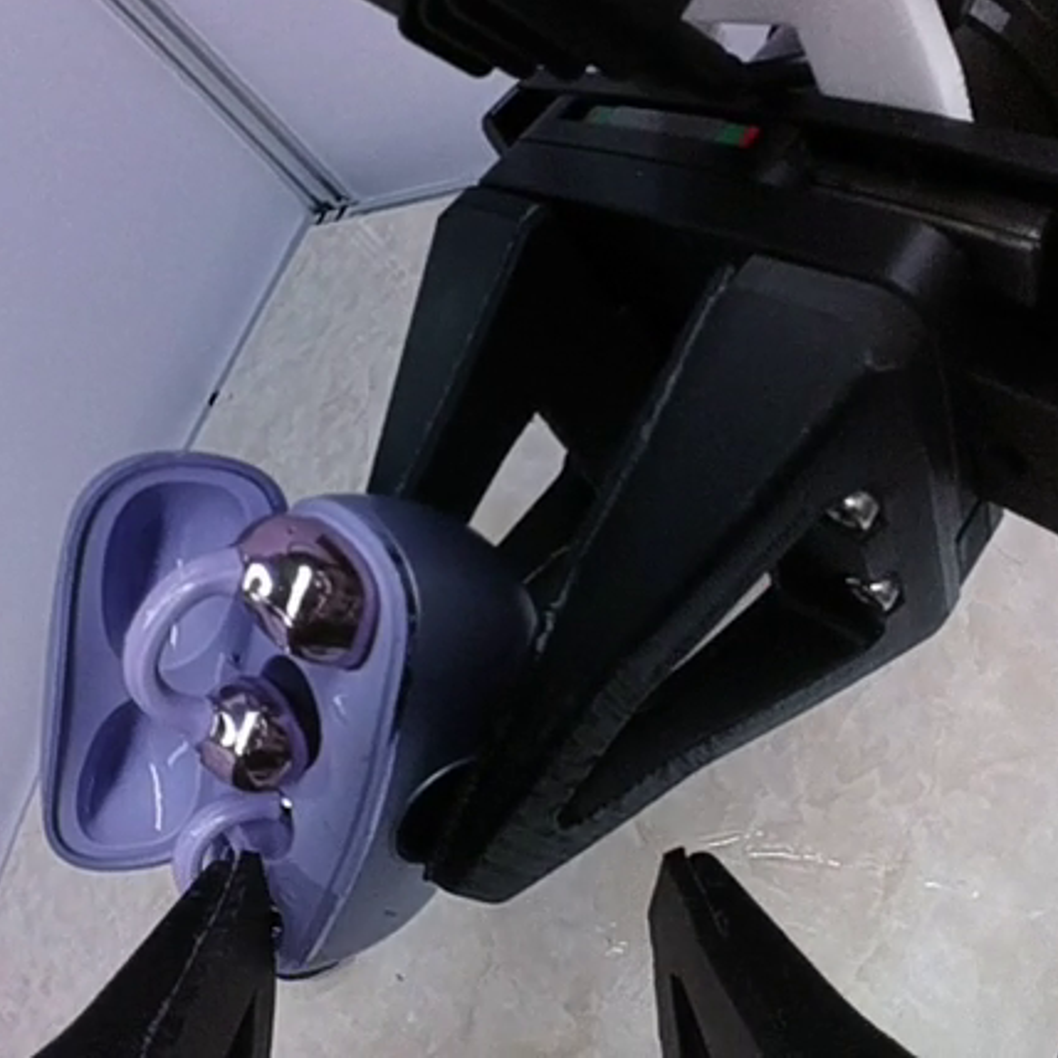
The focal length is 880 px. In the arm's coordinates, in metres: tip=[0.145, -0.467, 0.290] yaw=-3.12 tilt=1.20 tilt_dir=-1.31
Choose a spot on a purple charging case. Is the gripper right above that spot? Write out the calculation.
Purple charging case: at (401, 718)
Where the gripper would land: (460, 898)
Gap right in the picture ≈ 0.009 m (measured in the arm's xy plane; from this camera angle, the point appears left of the landing spot)
Gap up in the picture ≈ 0.014 m
Picture right, in the arm's axes = (cos(yaw), sin(yaw)) = (cos(-3.12), sin(-3.12)) = (-1.000, -0.022)
Picture up, in the arm's axes = (-sin(yaw), cos(yaw)) = (0.022, -1.000)
Move = gap right × picture right + gap up × picture up = 0.009 × (-1.000, -0.022) + 0.014 × (0.022, -1.000) = (-0.009, -0.014) m
New position = tip + move = (0.145, -0.467) + (-0.009, -0.014) = (0.136, -0.481) m
Distance to move = √((-0.009)² + (-0.014)²) = 0.017 m
Lined up (within 0.02 m)? 0.017 < 0.02, so yes
